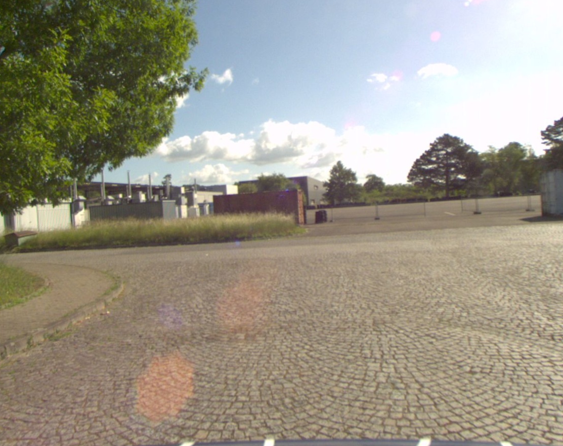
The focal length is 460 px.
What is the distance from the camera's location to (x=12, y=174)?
6653mm

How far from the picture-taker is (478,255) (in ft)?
42.2

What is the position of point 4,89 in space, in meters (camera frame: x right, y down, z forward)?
(-3.84, -1.84, 6.22)

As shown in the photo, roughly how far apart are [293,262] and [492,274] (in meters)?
5.74

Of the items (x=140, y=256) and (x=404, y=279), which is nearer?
(x=404, y=279)

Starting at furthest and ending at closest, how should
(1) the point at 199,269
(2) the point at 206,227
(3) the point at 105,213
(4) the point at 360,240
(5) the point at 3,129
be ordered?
(3) the point at 105,213 → (2) the point at 206,227 → (4) the point at 360,240 → (1) the point at 199,269 → (5) the point at 3,129

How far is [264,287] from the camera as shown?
32.6 ft

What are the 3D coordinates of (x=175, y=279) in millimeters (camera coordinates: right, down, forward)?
(-2827, 1466, 12088)

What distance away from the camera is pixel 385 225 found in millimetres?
30168

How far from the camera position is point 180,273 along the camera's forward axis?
509 inches

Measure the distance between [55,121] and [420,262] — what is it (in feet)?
30.1

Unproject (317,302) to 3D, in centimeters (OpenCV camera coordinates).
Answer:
(61, 139, 822)

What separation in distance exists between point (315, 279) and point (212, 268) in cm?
397

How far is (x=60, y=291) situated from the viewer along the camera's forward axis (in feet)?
34.3

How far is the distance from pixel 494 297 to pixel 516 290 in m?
0.75

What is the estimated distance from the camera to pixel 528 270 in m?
9.91

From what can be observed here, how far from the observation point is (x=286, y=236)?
2557cm

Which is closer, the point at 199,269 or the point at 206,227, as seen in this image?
the point at 199,269

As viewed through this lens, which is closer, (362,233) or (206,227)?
(362,233)

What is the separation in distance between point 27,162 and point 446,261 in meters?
9.97

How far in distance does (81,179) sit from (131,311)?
7029mm

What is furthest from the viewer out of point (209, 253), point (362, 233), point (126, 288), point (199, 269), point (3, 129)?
point (362, 233)

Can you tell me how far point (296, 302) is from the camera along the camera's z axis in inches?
329
